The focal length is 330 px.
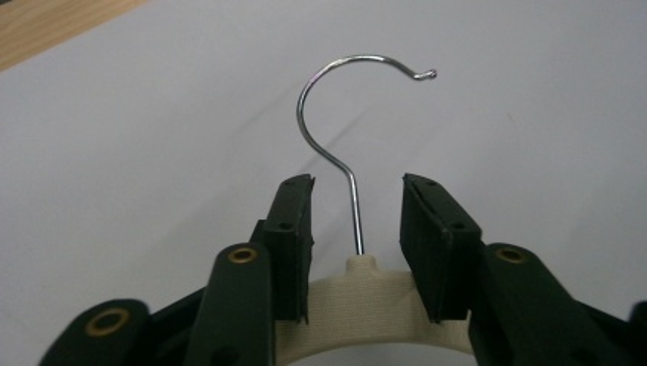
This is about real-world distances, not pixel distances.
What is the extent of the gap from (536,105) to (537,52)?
0.155 feet

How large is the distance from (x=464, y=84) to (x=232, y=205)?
14.7cm

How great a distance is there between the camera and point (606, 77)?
20.1 centimetres

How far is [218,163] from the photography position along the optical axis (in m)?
0.158

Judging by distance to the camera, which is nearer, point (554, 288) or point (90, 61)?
point (554, 288)

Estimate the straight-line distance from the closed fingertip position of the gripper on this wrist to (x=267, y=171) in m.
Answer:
0.058

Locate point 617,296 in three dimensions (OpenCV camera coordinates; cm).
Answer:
(12.3, 4.8, 13.8)

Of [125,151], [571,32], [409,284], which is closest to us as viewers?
[409,284]

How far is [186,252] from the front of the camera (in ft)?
0.450

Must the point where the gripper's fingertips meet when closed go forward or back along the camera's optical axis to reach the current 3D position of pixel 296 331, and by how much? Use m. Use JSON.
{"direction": "back", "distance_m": 0.034}

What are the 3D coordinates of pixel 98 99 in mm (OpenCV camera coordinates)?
(-118, -44, 172)

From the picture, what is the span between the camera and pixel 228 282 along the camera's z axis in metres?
0.062

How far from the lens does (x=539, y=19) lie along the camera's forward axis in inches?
8.86

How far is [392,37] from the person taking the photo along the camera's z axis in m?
0.208

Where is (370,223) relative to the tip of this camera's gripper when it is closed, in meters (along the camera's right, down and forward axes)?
(0.011, 0.011, 0.035)

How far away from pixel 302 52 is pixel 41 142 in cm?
14.2

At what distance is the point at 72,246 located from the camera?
0.445 feet

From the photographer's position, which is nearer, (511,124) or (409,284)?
(409,284)

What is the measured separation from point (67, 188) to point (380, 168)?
144 millimetres

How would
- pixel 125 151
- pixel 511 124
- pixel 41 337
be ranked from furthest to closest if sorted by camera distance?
pixel 511 124 → pixel 125 151 → pixel 41 337

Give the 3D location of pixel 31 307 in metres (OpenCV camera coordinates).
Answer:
(-0.110, 0.047, 0.124)

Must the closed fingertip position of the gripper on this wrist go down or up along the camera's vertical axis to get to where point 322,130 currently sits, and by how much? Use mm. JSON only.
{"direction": "up", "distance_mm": 35}

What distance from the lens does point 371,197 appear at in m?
0.154

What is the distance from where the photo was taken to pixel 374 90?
7.32 inches

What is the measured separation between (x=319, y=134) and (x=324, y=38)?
0.240 ft

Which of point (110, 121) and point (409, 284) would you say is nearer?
point (409, 284)

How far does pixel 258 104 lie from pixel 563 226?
0.161m
